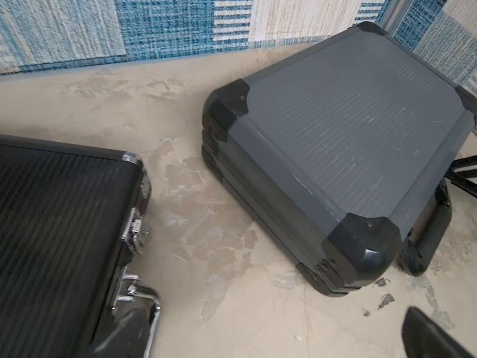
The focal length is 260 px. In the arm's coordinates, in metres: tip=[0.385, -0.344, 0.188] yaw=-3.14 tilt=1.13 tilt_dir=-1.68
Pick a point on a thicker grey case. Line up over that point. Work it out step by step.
Thicker grey case: at (350, 137)
Where the gripper would land: (231, 355)
Gap right in the picture ≈ 0.092 m
Gap up in the picture ≈ 0.164 m
Picture right, in the arm's axes = (cos(yaw), sin(yaw)) = (cos(-3.14), sin(-3.14)) = (-1.000, -0.002)
Picture up, in the arm's axes = (-sin(yaw), cos(yaw)) = (0.002, -1.000)
Move = gap right × picture right + gap up × picture up = 0.092 × (-1.000, -0.002) + 0.164 × (0.002, -1.000) = (-0.092, -0.164) m
Target = tip + move = (0.385, -0.344) + (-0.092, -0.164) = (0.293, -0.508) m
Distance to move = √((-0.092)² + (-0.164)²) = 0.188 m
Lined up to begin with (within 0.02 m)? 0.188 ≥ 0.02, so no
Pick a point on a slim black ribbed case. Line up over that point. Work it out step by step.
Slim black ribbed case: at (14, 226)
Where the gripper would land: (231, 355)
Gap right in the picture ≈ -0.159 m
Gap up in the picture ≈ 0.062 m
Picture right, in the arm's axes = (cos(yaw), sin(yaw)) = (cos(-3.14), sin(-3.14)) = (-1.000, -0.002)
Picture up, in the arm's axes = (-sin(yaw), cos(yaw)) = (0.002, -1.000)
Move = gap right × picture right + gap up × picture up = -0.159 × (-1.000, -0.002) + 0.062 × (0.002, -1.000) = (0.159, -0.062) m
Target = tip + move = (0.385, -0.344) + (0.159, -0.062) = (0.544, -0.406) m
Distance to move = √(0.159² + (-0.062)²) = 0.171 m
Lined up to begin with (within 0.02 m)? 0.171 ≥ 0.02, so no
